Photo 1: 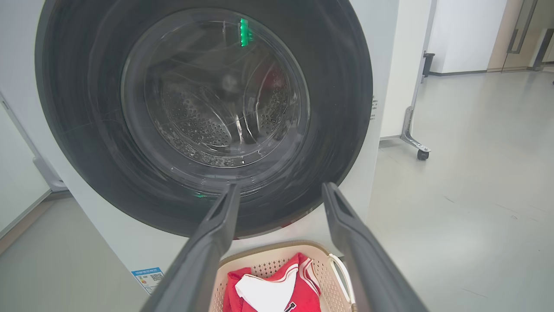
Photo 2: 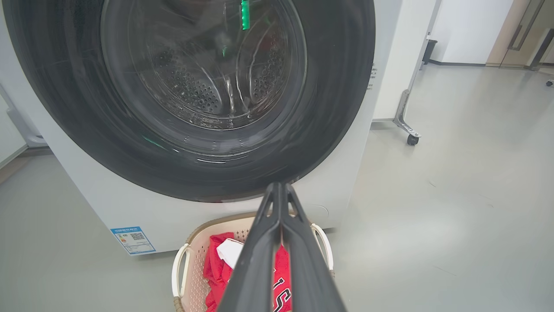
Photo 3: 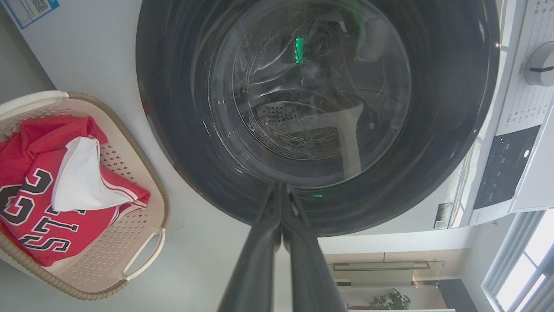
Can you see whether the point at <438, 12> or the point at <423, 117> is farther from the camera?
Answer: point at <423, 117>
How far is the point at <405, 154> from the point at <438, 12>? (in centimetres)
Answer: 17.8
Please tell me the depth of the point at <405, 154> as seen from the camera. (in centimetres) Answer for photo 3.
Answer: 30.4
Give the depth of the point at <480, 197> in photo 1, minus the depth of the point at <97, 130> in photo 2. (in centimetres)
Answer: 46.2
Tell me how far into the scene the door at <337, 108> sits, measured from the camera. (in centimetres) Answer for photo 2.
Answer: 34.7
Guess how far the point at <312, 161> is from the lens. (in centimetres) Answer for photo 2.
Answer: 39.7
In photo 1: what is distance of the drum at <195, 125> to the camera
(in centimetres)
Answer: 41.4
